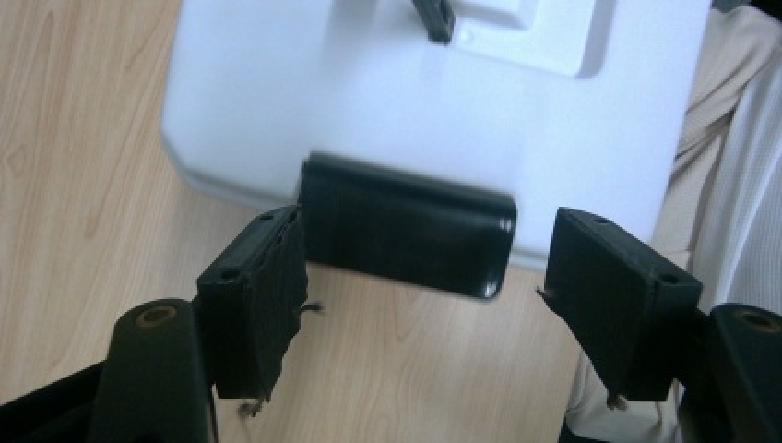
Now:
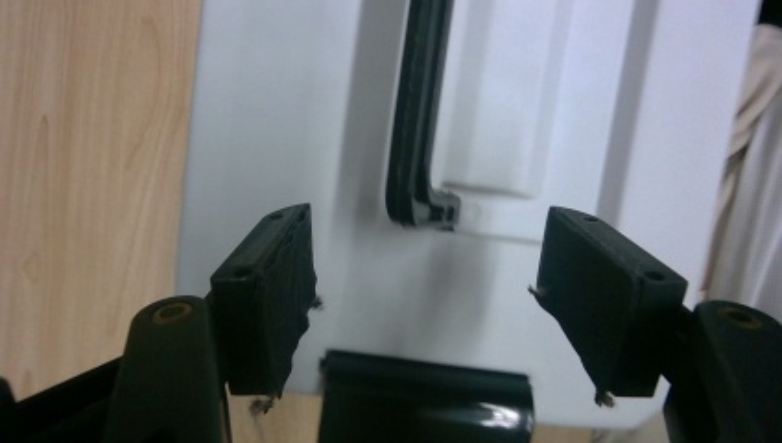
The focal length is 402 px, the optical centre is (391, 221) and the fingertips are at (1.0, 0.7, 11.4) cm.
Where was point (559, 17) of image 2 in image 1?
out of view
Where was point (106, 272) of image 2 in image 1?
[92, 171]
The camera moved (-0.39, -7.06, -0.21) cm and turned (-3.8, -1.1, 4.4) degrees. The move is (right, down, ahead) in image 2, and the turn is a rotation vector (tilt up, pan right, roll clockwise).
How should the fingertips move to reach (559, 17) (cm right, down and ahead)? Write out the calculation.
Match in image 1: out of view, so can't triangulate
Estimated depth ≈ 12.5 cm
Right of the camera = (x - centre x) × depth / focal length = (559 - 391) × 12.5 / 402 = 5.2 cm
Down from the camera = (y - centre y) × depth / focal length = (17 - 221) × 12.5 / 402 = -6.3 cm
From the fingertips = (right, down, depth) - fingertips = (5.2, -6.3, 12.5) - (1.0, 0.7, 11.4) = (4.2, -7.0, 1.1) cm
Between the fingers? no
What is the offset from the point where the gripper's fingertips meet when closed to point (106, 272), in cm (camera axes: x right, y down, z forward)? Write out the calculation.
Match in image 1: (92, 171)
Lens distortion: small
With the camera's turn undone = (92, 171) rotated by (3.8, 1.1, -4.4) degrees = (97, 167)
Shift in y = 167 - 272 = -105 px
Pixels from centre = 167 - 221 = -54 px
Depth = (focal length × move down - pixels from centre × move ahead) / shift = (402 × (-7.06) - (-54) × (-0.21)) / (-105) = (-2838.12 - 11.34) / (-105) = -2849.46 / (-105) = 27.1 cm
Right of the camera ≈ -19.5 cm
Down from the camera ≈ 3.4 cm
From the fingertips = (right, down, depth) - fingertips = (-19.5, 3.4, 27.1) - (1.0, 0.7, 11.4) = (-20.5, 2.7, 15.7) cm
Between the fingers? no
